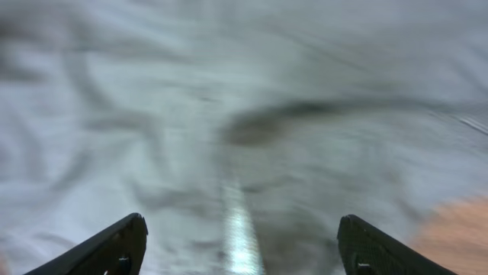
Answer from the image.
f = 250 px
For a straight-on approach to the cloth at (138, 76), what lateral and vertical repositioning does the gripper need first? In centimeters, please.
Left by 9.6cm and up by 2.7cm
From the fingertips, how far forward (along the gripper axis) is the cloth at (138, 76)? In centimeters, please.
Approx. 15.7cm
